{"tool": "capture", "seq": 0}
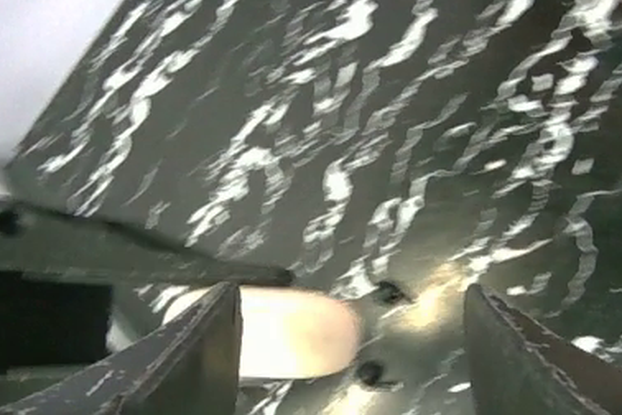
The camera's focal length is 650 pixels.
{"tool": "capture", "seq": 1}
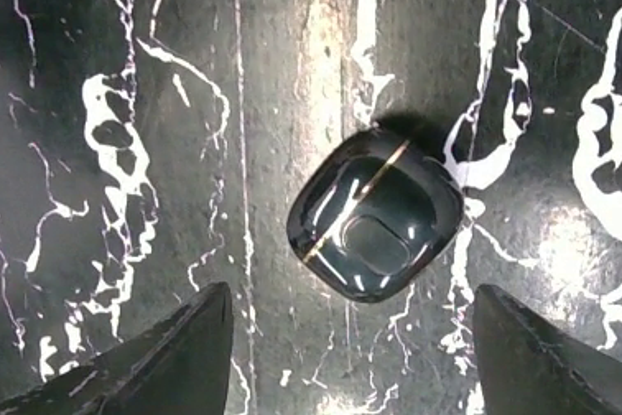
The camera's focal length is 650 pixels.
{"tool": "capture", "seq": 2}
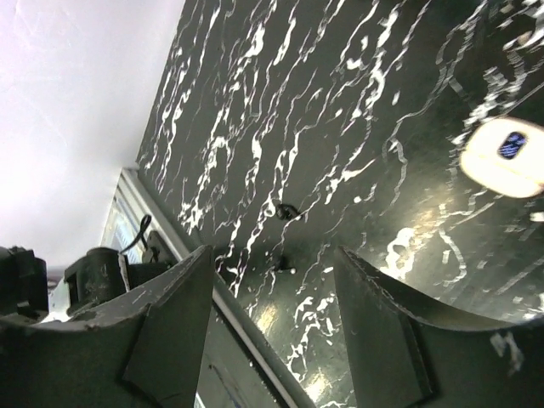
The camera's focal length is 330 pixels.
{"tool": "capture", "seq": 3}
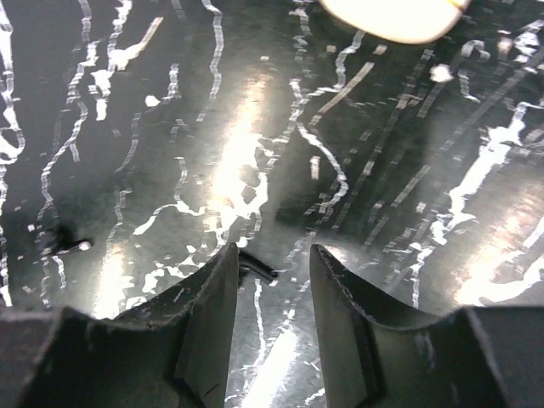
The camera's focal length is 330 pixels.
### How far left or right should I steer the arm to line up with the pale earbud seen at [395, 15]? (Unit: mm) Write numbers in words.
Forty-five millimetres right

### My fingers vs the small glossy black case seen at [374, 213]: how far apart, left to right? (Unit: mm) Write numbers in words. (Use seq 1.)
Seven millimetres right

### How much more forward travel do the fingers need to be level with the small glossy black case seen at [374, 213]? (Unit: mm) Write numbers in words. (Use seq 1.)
Thirty-eight millimetres

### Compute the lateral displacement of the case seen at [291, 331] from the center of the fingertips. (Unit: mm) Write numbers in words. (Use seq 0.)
Fifteen millimetres left

